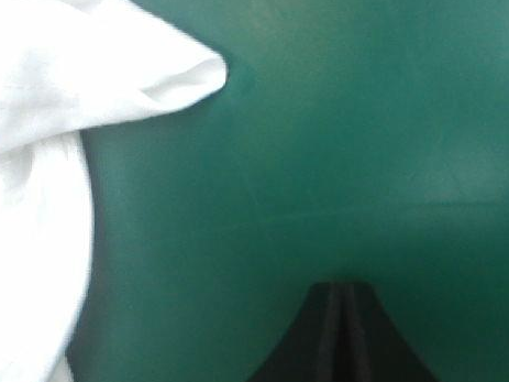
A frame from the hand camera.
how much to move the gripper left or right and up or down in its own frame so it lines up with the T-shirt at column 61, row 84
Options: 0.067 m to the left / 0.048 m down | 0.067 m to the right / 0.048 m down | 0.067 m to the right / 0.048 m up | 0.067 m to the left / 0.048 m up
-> 0.067 m to the left / 0.048 m up
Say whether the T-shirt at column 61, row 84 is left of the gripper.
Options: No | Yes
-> Yes
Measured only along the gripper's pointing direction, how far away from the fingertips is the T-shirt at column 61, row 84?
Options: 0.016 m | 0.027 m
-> 0.027 m
